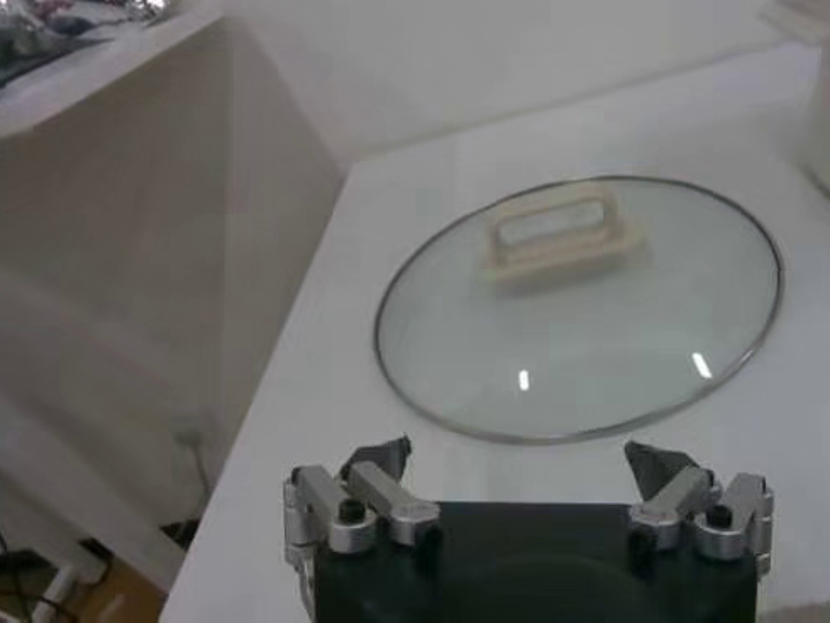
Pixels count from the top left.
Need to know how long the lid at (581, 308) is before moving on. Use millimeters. 272mm
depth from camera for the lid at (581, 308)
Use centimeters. 37.0cm
